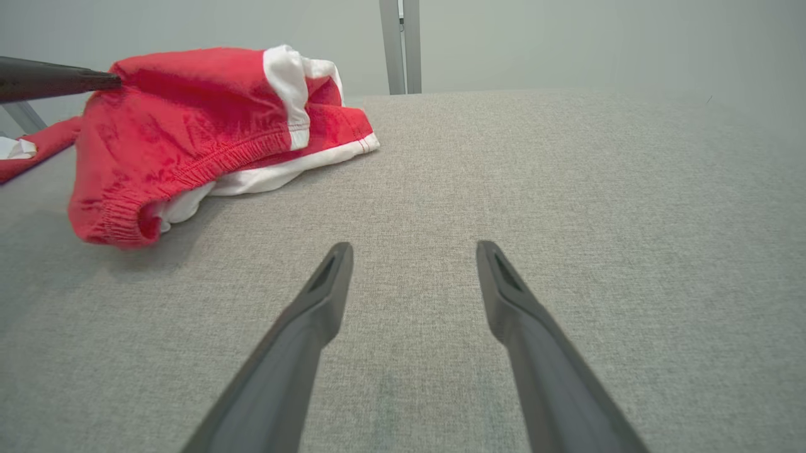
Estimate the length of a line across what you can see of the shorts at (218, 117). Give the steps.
Real span ~ 20.4 cm
Opposite edges: (75, 177), (336, 68)
Span in the image = sqrt((336 - 75)**2 + (177 - 68)**2) = 283 px
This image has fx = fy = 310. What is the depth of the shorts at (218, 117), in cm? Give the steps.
Depth = focal length * real span / span in the image = 310 * 20.4 / 283 = 22.3 cm
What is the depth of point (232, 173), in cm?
24.4
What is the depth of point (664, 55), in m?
0.62
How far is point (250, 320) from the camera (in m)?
0.18
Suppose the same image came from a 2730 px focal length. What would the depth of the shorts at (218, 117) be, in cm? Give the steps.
Depth = focal length * real span / span in the image = 2730 * 20.4 / 283 = 196.8 cm
